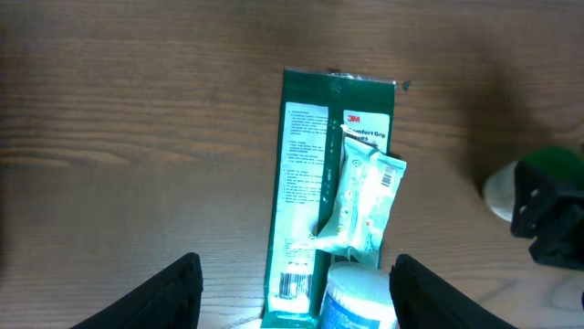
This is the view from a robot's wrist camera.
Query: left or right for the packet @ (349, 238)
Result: right
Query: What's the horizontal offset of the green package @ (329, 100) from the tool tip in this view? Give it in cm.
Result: right 4.3 cm
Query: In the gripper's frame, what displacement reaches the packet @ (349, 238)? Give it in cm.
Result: right 6.1 cm; down 14.1 cm; forward 18.4 cm
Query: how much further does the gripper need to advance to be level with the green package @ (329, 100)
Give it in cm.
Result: 28.5 cm
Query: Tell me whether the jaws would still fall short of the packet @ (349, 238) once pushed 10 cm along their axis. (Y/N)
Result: Y
